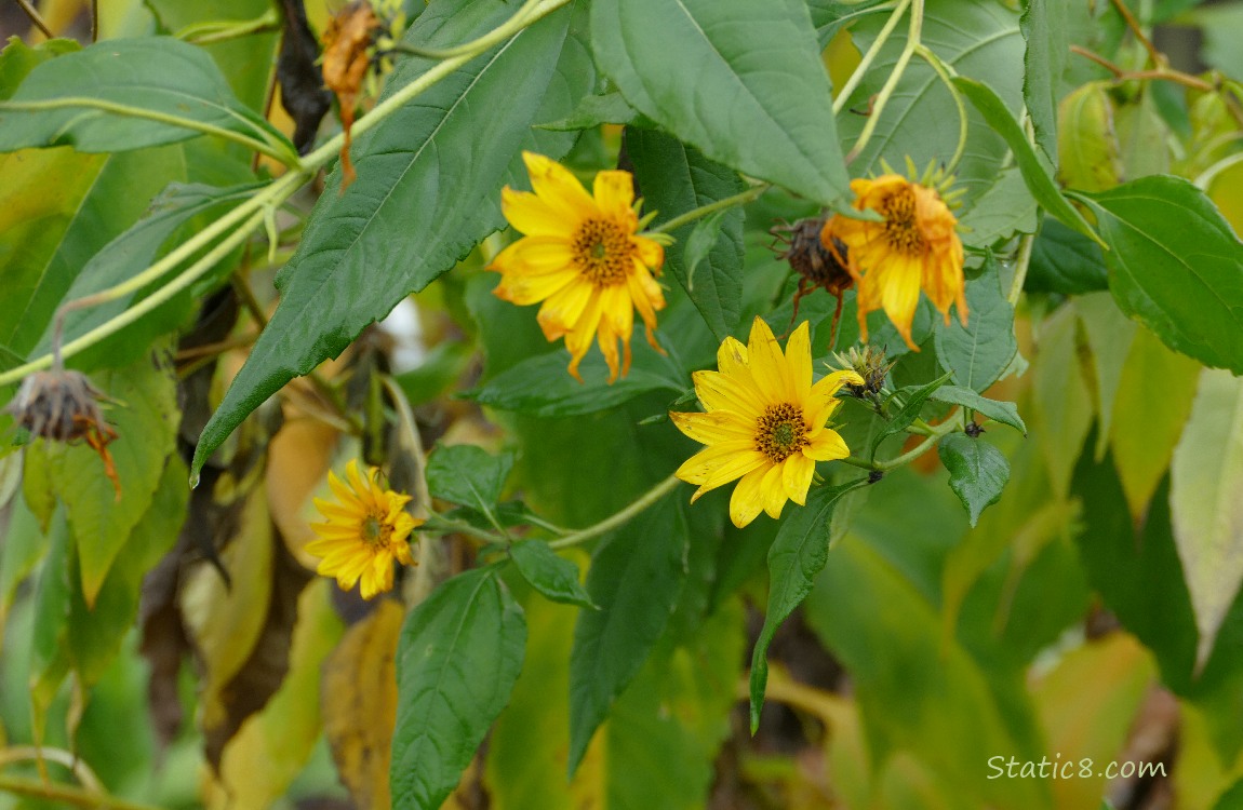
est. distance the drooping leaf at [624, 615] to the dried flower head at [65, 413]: 22.1 centimetres
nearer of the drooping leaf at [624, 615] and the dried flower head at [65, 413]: the dried flower head
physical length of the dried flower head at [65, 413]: 3.3 centimetres
